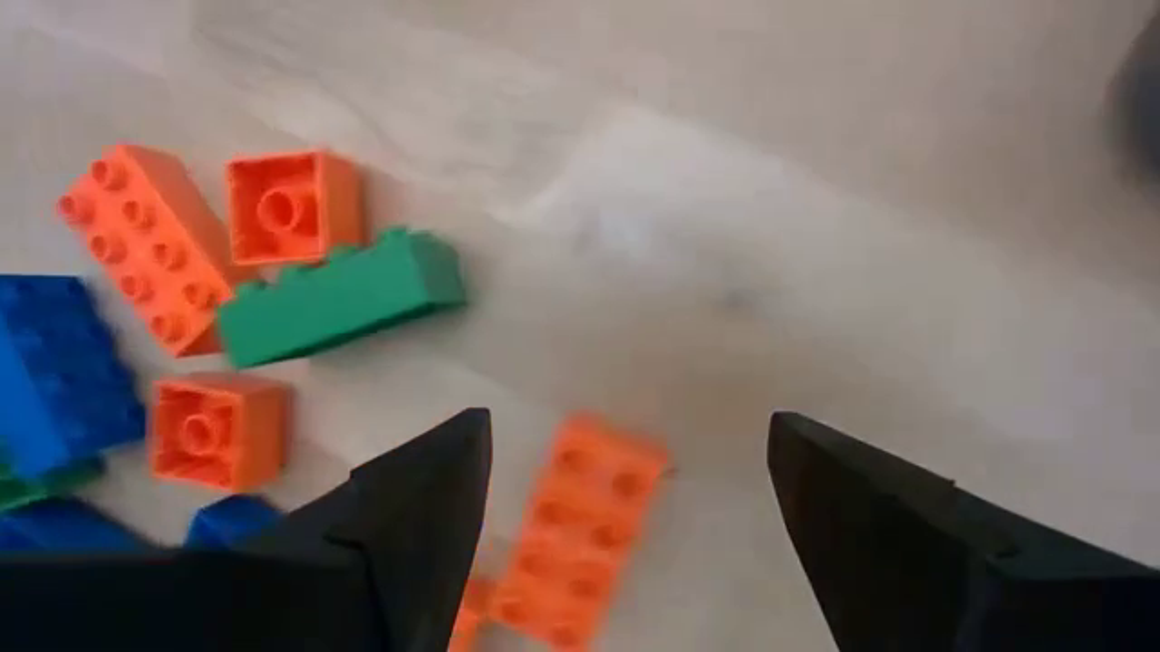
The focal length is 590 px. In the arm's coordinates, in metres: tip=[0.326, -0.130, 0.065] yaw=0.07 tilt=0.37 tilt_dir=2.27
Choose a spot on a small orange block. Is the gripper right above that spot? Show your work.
Small orange block: at (220, 419)
Going straight down, the gripper lands at: (671, 375)
Gap right in the image ≈ -0.137 m
Gap up in the image ≈ -0.013 m
Image right, in the arm's axes = (cos(yaw), sin(yaw)) = (cos(0.07), sin(0.07)) = (0.998, 0.070)
Image up, in the arm's axes = (-sin(yaw), cos(yaw)) = (-0.070, 0.998)
Move = gap right · image right + gap up · image up = -0.137 · (0.998, 0.070) + (-0.013) · (-0.070, 0.998) = (-0.136, -0.023) m
Goal = tip + move = (0.326, -0.130) + (-0.136, -0.023) = (0.190, -0.153) m
Distance to move = √((-0.136)² + (-0.023)²) = 0.138 m
Lined up (within 0.02 m)? 0.138 ≥ 0.02, so no
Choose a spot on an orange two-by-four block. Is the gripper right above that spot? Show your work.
Orange two-by-four block: at (606, 464)
Going straight down, the gripper lands at: (671, 375)
Gap right in the image ≈ -0.017 m
Gap up in the image ≈ -0.022 m
Image right, in the arm's axes = (cos(yaw), sin(yaw)) = (cos(0.07), sin(0.07)) = (0.998, 0.070)
Image up, in the arm's axes = (-sin(yaw), cos(yaw)) = (-0.070, 0.998)
Move = gap right · image right + gap up · image up = -0.017 · (0.998, 0.070) + (-0.022) · (-0.070, 0.998) = (-0.015, -0.023) m
Goal = tip + move = (0.326, -0.130) + (-0.015, -0.023) = (0.311, -0.153) m
Distance to move = √((-0.015)² + (-0.023)²) = 0.027 m
Lined up (within 0.02 m)? 0.027 ≥ 0.02, so no
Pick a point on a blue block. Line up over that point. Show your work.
Blue block: at (69, 406)
Going straight down, the gripper lands at: (671, 375)
Gap right in the image ≈ -0.188 m
Gap up in the image ≈ -0.011 m
Image right, in the arm's axes = (cos(yaw), sin(yaw)) = (cos(0.07), sin(0.07)) = (0.998, 0.070)
Image up, in the arm's axes = (-sin(yaw), cos(yaw)) = (-0.070, 0.998)
Move = gap right · image right + gap up · image up = -0.188 · (0.998, 0.070) + (-0.011) · (-0.070, 0.998) = (-0.187, -0.024) m
Goal = tip + move = (0.326, -0.130) + (-0.187, -0.024) = (0.139, -0.154) m
Distance to move = √((-0.187)² + (-0.024)²) = 0.189 m
Lined up before the move (within 0.02 m)? 0.189 ≥ 0.02, so no
